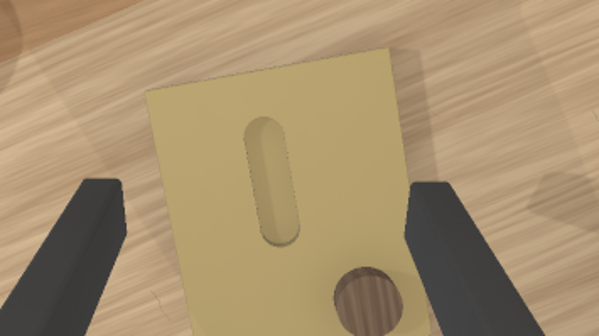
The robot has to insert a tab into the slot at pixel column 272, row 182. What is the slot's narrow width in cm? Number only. 1.6
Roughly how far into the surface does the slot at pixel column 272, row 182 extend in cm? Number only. 0.5
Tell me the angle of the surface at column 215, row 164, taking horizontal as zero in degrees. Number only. 0
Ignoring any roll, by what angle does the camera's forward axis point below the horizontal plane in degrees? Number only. 77
